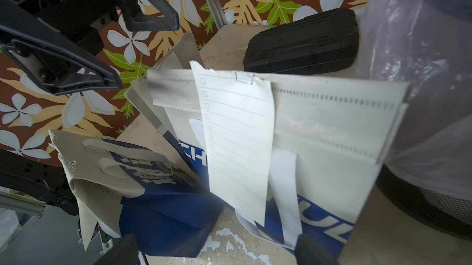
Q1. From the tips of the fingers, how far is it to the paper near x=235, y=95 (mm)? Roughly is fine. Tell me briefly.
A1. Measured from the fingertips, the paper near x=235, y=95 is 89 mm away.

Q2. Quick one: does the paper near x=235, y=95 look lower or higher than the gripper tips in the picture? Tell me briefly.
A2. The paper near x=235, y=95 is higher in the picture.

